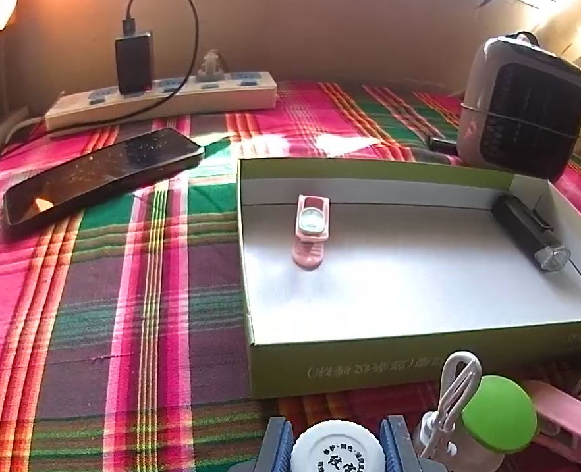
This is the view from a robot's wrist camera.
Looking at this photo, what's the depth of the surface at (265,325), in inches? 7.3 in
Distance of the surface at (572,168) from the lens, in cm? 42.9 cm
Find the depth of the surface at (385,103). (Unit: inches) 19.3 in
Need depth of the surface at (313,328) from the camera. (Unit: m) 0.187 m
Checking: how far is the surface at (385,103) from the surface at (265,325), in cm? 39.2 cm
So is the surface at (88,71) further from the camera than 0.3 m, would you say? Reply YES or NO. YES
